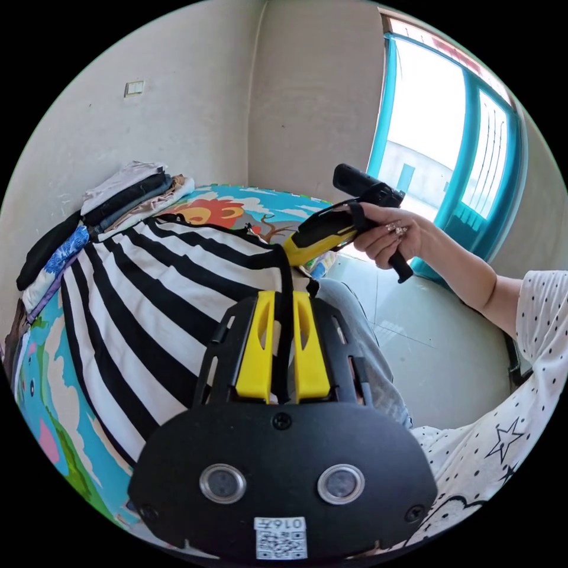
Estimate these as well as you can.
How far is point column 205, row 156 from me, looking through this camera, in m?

roughly 1.042 meters

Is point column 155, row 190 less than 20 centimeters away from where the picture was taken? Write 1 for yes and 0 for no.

0

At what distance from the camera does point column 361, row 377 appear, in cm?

roughly 6.4 centimeters

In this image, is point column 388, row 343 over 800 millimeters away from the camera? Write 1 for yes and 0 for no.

1

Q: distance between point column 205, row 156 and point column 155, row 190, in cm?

roughly 87.2 centimeters

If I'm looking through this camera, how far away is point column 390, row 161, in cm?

roughly 110.1 centimeters

